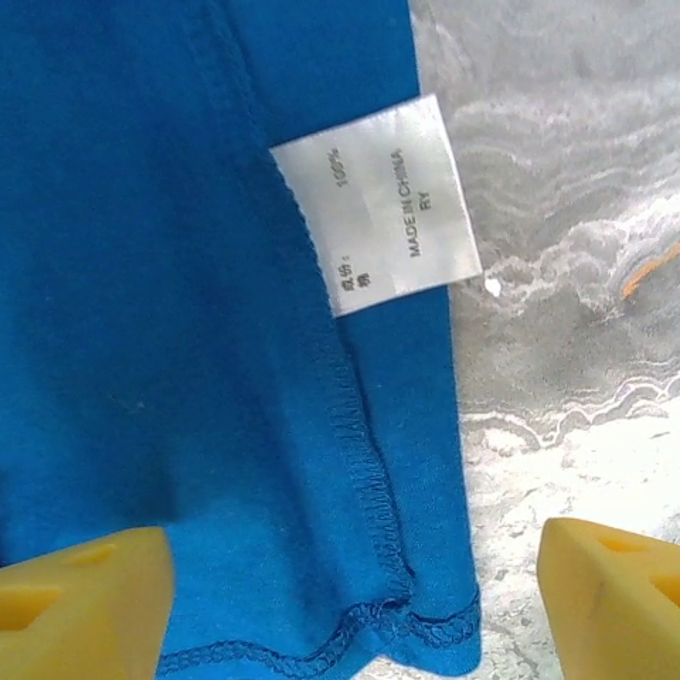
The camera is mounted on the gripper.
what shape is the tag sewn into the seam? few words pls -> Roughly rectangular
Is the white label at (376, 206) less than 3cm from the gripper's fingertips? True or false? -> false
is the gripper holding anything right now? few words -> No, nothing between the jaws
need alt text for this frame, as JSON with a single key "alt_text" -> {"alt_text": "Wrist camera view of blue fabric with a white care tag sewn into its seam, lying on a grey and white marbled surface, with yellow gripper fingers at the bottom corners."}
